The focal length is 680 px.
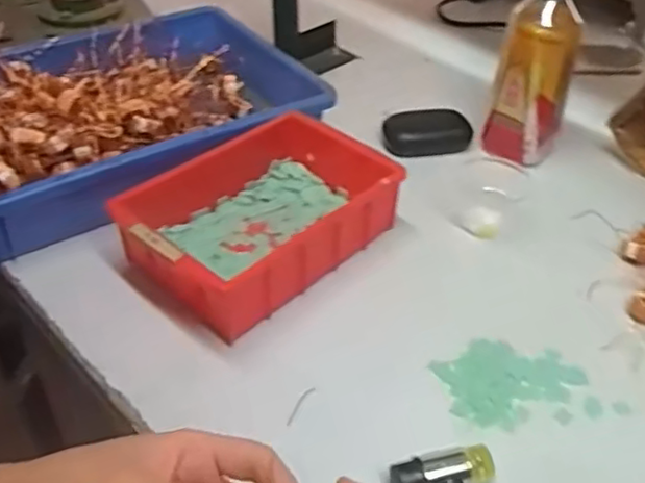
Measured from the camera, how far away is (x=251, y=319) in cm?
48.0

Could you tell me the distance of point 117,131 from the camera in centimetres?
59.8

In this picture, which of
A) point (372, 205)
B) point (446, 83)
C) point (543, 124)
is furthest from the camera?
point (446, 83)

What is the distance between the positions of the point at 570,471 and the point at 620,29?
645 millimetres

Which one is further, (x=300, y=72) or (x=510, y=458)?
(x=300, y=72)

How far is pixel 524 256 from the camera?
0.562m

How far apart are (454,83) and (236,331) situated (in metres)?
0.484

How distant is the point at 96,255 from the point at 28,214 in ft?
0.192

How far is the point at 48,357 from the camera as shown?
86.3 cm

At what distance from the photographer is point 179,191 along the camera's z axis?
543 millimetres

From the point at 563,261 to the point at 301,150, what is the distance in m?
0.244

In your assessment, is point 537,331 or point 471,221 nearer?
point 537,331

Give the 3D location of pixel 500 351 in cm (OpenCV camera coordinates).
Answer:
(12.9, 7.9, 48.9)

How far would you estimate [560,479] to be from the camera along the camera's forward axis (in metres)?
0.416

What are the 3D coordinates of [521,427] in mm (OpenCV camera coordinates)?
(131, 122, 443)

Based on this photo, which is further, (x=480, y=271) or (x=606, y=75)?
(x=606, y=75)

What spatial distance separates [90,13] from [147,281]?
0.390m

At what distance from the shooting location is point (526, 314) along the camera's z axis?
0.517 meters

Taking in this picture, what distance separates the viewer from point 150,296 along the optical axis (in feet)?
1.722

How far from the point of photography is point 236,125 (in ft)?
1.923

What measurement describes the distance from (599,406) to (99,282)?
1.237ft

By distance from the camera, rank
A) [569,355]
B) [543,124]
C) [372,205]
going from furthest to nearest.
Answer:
1. [543,124]
2. [372,205]
3. [569,355]

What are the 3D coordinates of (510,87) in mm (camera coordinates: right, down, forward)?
(176, -144, 631)
